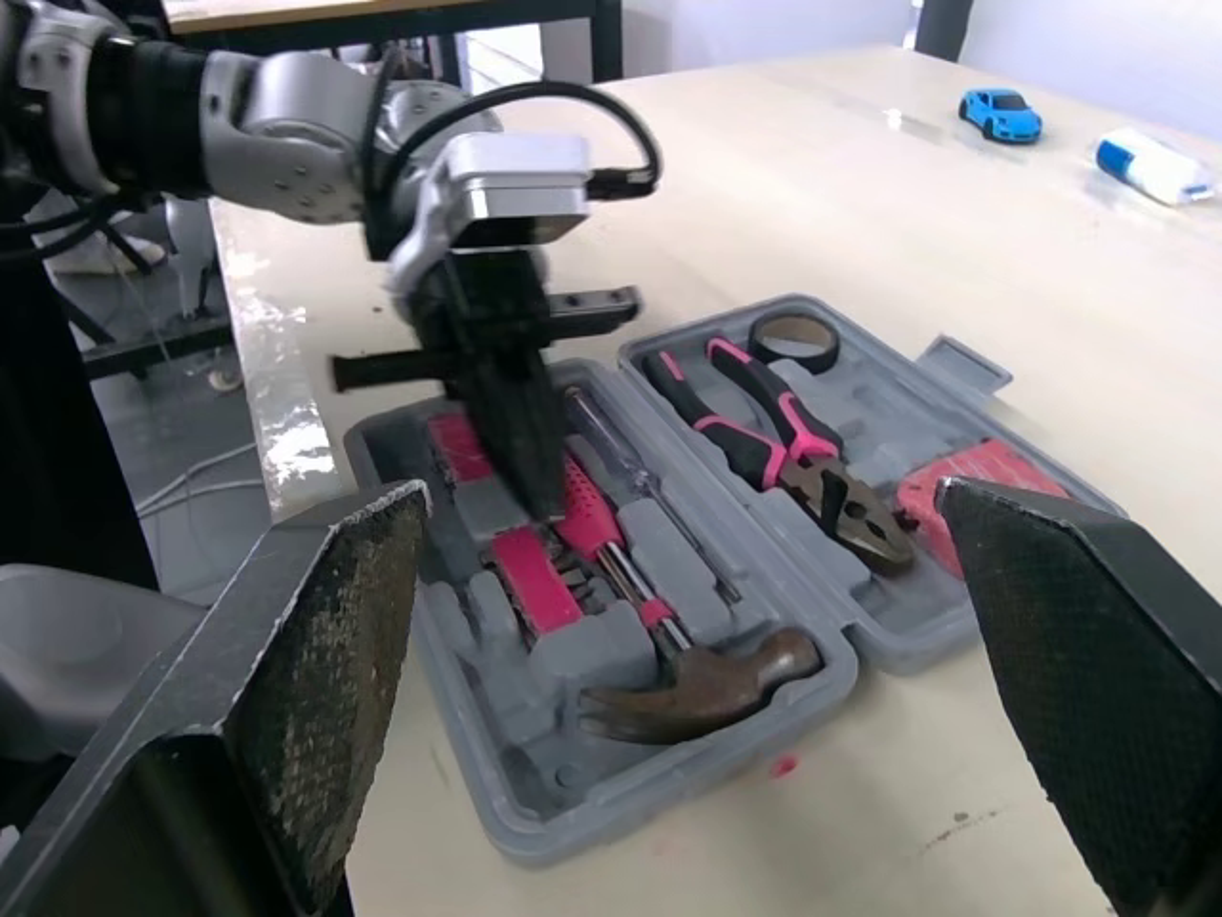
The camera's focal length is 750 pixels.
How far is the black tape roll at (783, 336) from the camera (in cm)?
35.8
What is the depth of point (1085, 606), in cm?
7.2
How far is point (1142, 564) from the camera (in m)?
0.069
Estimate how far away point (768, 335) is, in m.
0.369
